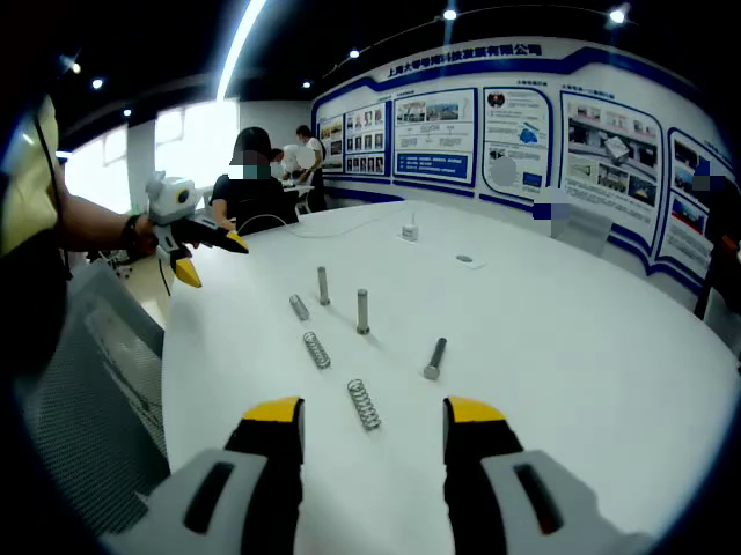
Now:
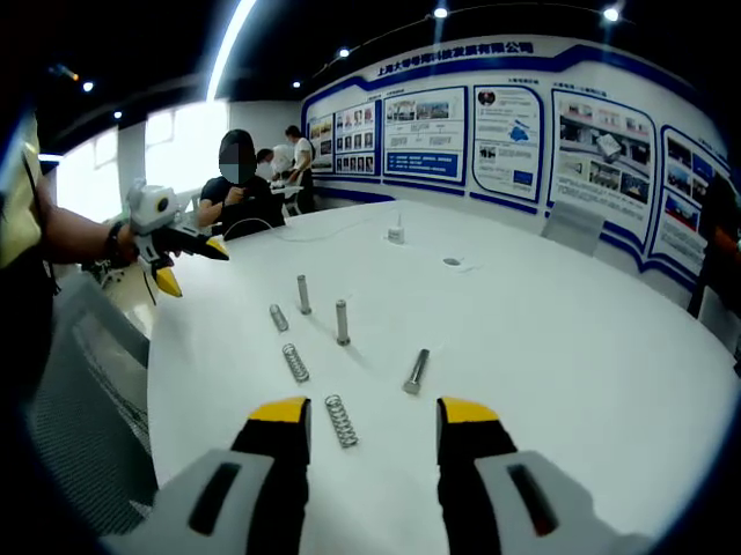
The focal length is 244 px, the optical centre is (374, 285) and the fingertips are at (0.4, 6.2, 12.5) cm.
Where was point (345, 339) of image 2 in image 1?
[365, 328]
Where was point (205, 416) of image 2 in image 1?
[220, 408]
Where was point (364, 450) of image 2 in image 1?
[385, 433]
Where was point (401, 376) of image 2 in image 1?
[420, 363]
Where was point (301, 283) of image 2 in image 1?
[321, 275]
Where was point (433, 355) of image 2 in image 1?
[450, 344]
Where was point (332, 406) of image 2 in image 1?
[355, 390]
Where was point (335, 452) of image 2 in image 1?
[355, 436]
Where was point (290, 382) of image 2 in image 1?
[311, 368]
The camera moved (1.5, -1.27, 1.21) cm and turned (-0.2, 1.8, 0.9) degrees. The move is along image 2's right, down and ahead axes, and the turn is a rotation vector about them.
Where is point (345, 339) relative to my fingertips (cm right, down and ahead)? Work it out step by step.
In image 1: (365, 328)
Lens distortion: small
With the camera's turn undone = (365, 328) rotated by (0.2, -1.8, -0.9) degrees = (358, 327)
Parallax in x = 358 − 345 = 13 px
Pixels from centre = 358 − 374 = -16 px
Depth = (focal length × move right − pixels from centre × move ahead) / parallax = (244 × 1.5 − (-16) × 1.21) / 13 = (366 − (-19.36)) / 13 = 385.36 / 13 = 29.6 cm
Right of the camera ≈ -3.6 cm
Down from the camera ≈ 6.7 cm
Offset = (right, down, depth) − fingertips = (-3.6, 6.7, 29.6) − (0.4, 6.2, 12.5) = (-4.0, 0.5, 17.1) cm
Between the fingers? no
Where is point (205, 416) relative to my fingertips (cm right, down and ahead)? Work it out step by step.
In image 1: (220, 408)
Lens distortion: too large to triangulate
Depth ≈ 17.7 cm
Right of the camera ≈ -17.3 cm
Down from the camera ≈ 13.4 cm
Offset = (right, down, depth) − fingertips = (-17.3, 13.4, 17.7) − (0.4, 6.2, 12.5) = (-17.7, 7.2, 5.2) cm
Between the fingers? no
